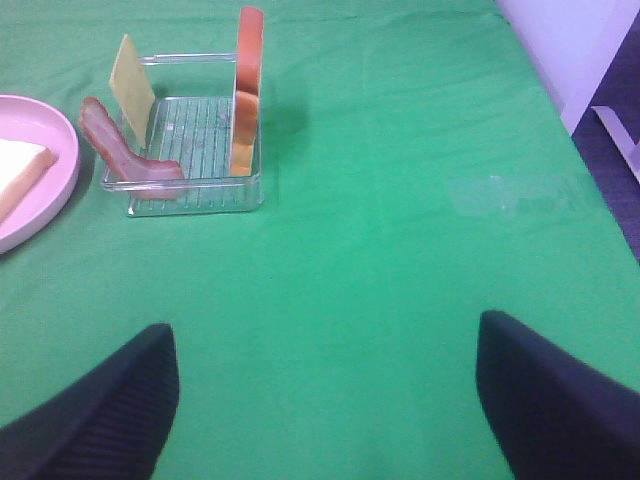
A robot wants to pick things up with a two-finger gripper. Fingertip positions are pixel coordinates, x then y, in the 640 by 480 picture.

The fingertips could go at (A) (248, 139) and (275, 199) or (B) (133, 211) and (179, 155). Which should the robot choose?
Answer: B

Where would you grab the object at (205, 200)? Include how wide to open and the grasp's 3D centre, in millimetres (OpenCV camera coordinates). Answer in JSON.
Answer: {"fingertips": [[183, 216], [188, 158]], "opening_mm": 74, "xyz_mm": [-123, -34, 463]}

